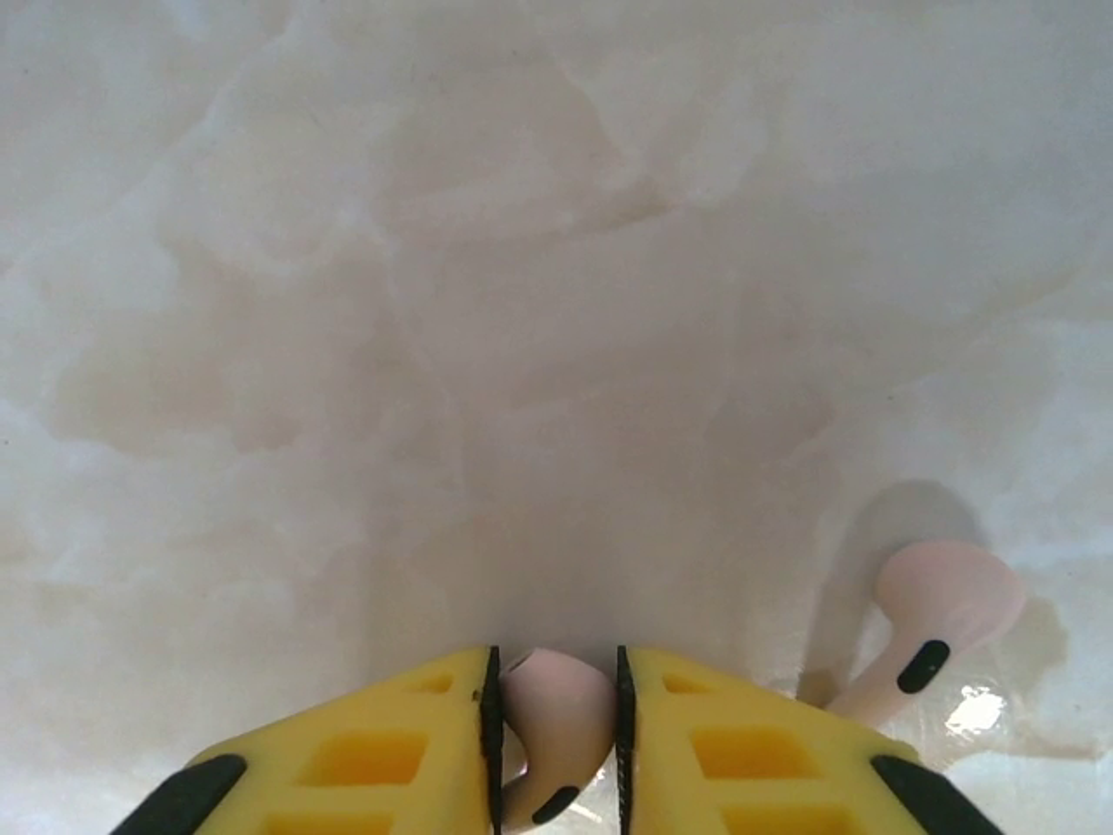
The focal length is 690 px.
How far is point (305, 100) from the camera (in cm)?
8.5
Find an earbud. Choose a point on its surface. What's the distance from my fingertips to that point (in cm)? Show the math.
Where the fingertips would meet: pixel (561, 683), depth: about 9.3 cm
Earbud: pixel (948, 595), depth: about 7.9 cm
Ahead = object depth - fingertip depth = 7.9 - 9.3 = -1.4 cm
Right of the fingertips: about 4.5 cm
Down from the fingertips: about -1.5 cm
Straight-line distance = sqrt(ahead^2 + right^2 + down^2) = sqrt((-1.4)^2 + 4.5^2 + (-1.5)^2) = 4.9 cm
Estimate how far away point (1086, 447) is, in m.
0.087
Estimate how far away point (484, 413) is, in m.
0.090
